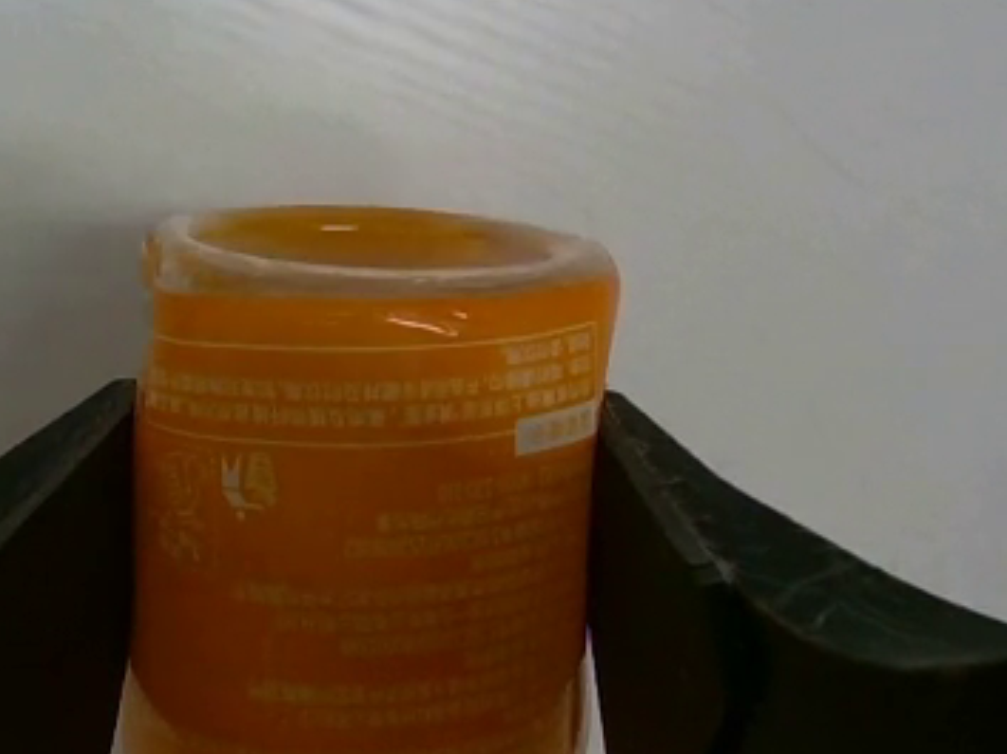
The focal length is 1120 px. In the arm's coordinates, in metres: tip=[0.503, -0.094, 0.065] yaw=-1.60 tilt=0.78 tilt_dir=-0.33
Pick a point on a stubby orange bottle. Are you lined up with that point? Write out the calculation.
Stubby orange bottle: pixel (365, 590)
Where the gripper would land if lowered vertically: (365, 412)
Gap right in the image ≈ -0.011 m
Gap up in the image ≈ -0.006 m
Image right, in the arm's axes = (cos(yaw), sin(yaw)) = (cos(-1.60), sin(-1.60)) = (-0.029, -1.000)
Image up, in the arm's axes = (-sin(yaw), cos(yaw)) = (1.000, -0.029)
Move = gap right × image right + gap up × image up = -0.011 × (-0.029, -1.000) + (-0.006) × (1.000, -0.029) = (-0.006, 0.011) m
Goal = tip + move = (0.503, -0.094) + (-0.006, 0.011) = (0.497, -0.083) m
Distance to move = √((-0.006)² + 0.011²) = 0.013 m
Lined up (within 0.02 m)? 0.013 < 0.02, so yes
